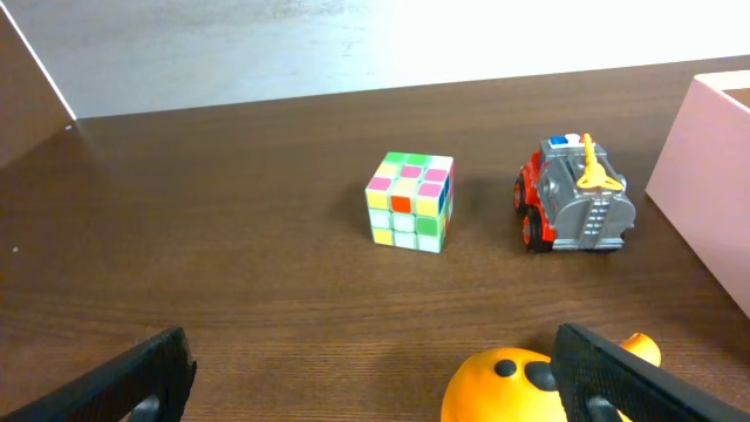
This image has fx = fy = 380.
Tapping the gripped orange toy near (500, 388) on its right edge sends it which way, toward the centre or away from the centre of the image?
toward the centre
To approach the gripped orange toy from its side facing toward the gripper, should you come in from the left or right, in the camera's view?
left
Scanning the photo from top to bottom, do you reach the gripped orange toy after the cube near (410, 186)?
yes
